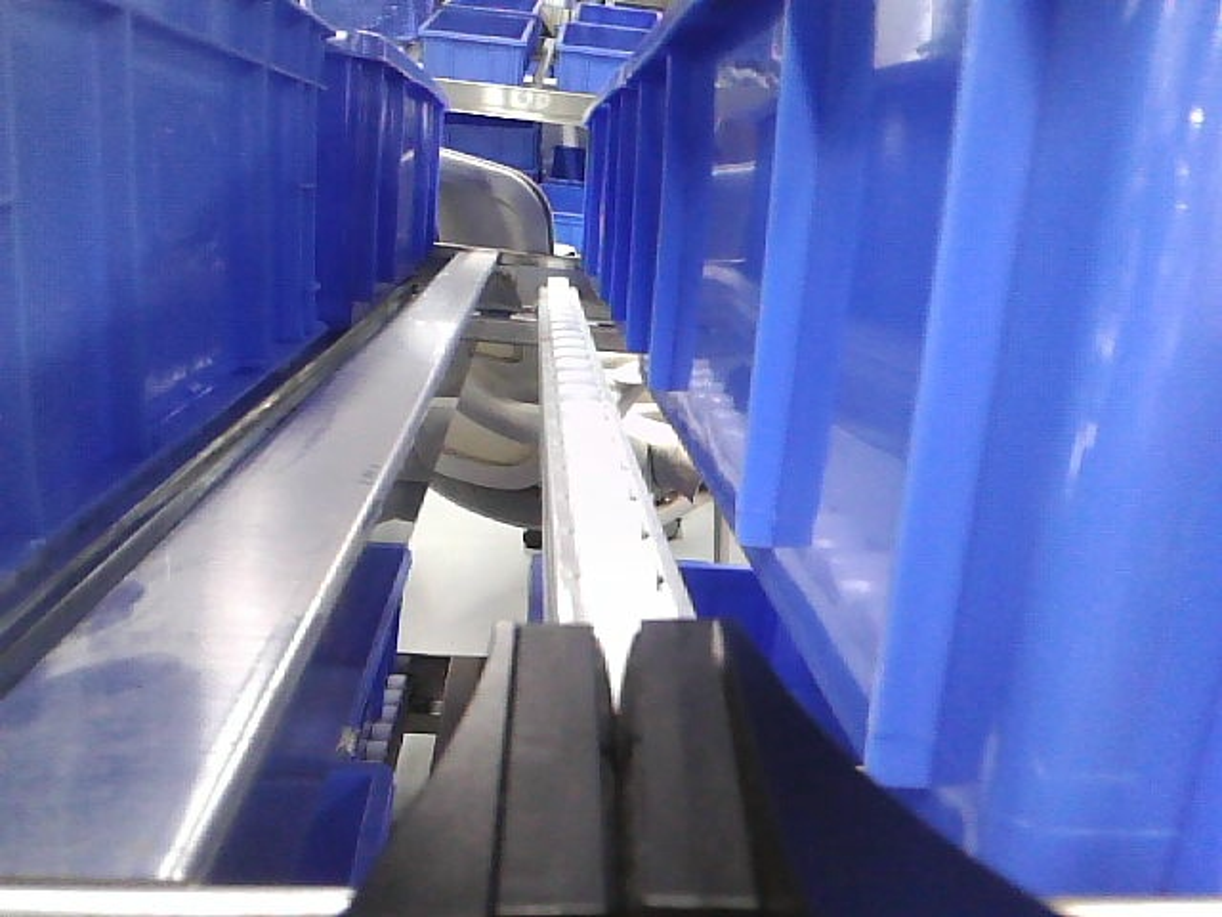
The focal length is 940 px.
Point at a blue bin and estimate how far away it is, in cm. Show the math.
Pixel: (379, 144)
Opposite edges: (367, 305), (388, 40)
Apparent size = sqrt((388 - 367)**2 + (305 - 40)**2) = 266 px
True size ~ 17.9 cm
Depth = focal length * true size / apparent size = 940 * 17.9 / 266 = 63.3 cm
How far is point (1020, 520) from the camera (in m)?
0.17
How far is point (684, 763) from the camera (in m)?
0.08
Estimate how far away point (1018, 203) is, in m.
0.16
